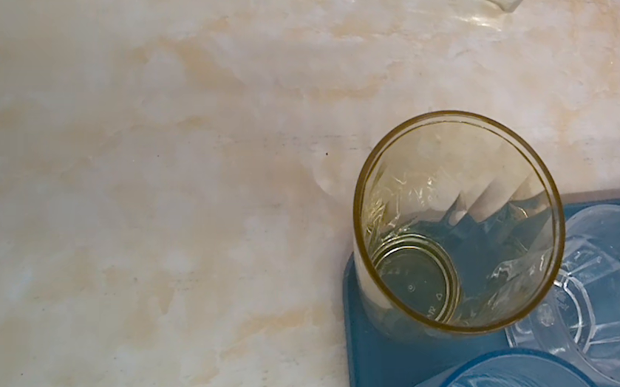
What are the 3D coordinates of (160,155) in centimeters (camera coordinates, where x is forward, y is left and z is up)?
(33.8, 8.6, 2.4)

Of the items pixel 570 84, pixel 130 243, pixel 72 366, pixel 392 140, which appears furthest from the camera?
pixel 570 84

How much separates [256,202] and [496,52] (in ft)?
0.69

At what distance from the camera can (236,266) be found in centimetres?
31.6

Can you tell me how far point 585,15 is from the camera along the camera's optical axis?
1.251 ft

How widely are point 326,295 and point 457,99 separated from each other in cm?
16.3

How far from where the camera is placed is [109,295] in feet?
1.02

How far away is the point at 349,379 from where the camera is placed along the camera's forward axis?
286 millimetres

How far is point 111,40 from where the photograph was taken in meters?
0.36

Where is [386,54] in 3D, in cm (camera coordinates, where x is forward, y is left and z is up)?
(36.4, -5.9, 9.9)

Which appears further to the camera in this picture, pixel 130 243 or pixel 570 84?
pixel 570 84

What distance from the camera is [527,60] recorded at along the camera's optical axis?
0.37 metres

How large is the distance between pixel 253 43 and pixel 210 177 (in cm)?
9.7

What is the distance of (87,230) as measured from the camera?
32.3cm

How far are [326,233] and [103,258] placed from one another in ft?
0.40

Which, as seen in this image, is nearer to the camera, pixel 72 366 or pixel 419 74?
pixel 72 366

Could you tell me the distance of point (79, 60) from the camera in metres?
0.36

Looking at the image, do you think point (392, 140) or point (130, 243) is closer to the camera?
point (392, 140)

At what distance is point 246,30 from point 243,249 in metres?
0.15

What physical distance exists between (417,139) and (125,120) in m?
0.21

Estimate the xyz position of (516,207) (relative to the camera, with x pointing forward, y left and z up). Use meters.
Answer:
(0.204, -0.091, -0.006)

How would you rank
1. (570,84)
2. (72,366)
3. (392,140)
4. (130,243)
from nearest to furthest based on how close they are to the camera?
(392,140) → (72,366) → (130,243) → (570,84)

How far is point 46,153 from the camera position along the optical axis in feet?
1.11
